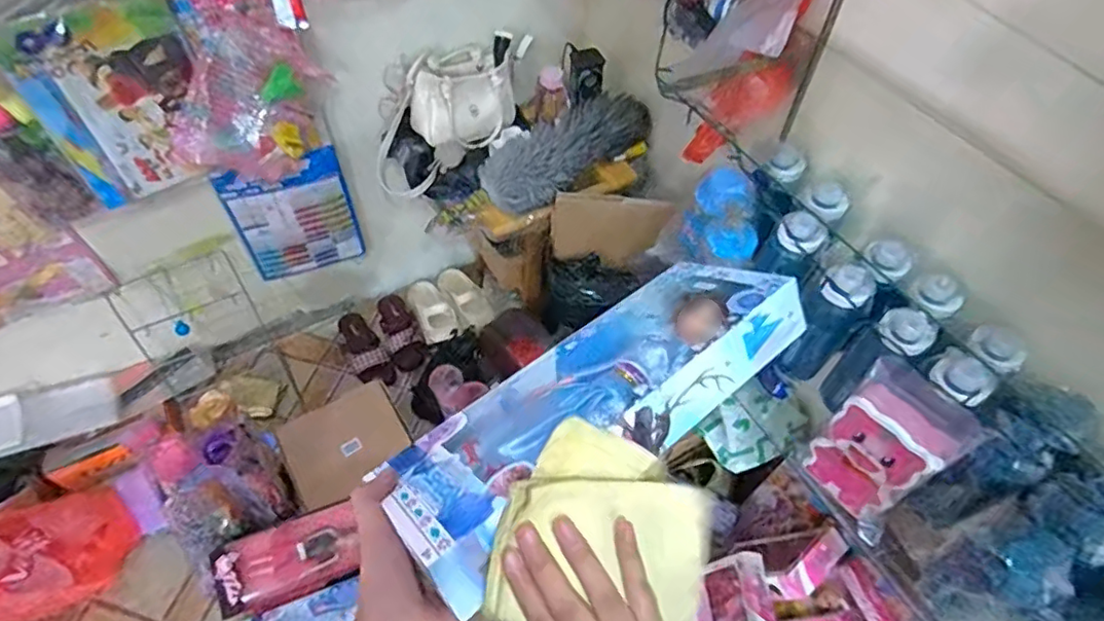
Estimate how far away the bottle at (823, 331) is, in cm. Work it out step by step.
Endpoints: (867, 268), (777, 368)
True size: about 19.4 cm
Size in the image = sqrt((867 - 777)^2 + (368 - 268)^2) = 135 px
Focal length: about 600 px
Depth = focal length * true size / size in the image = 600 * 19.4 / 135 = 86.2 cm
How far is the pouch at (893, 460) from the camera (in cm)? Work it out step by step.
Endpoints: (828, 498), (940, 391)
True size: about 20.2 cm
Size in the image = sqrt((940 - 828)^2 + (498 - 391)^2) = 155 px
Depth = focal length * true size / size in the image = 600 * 20.2 / 155 = 78.2 cm
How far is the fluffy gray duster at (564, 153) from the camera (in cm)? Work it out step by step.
Endpoints: (490, 200), (640, 100)
True size: about 37.6 cm
Size in the image = sqrt((640 - 490)^2 + (200 - 100)^2) = 180 px
Depth = focal length * true size / size in the image = 600 * 37.6 / 180 = 125.3 cm
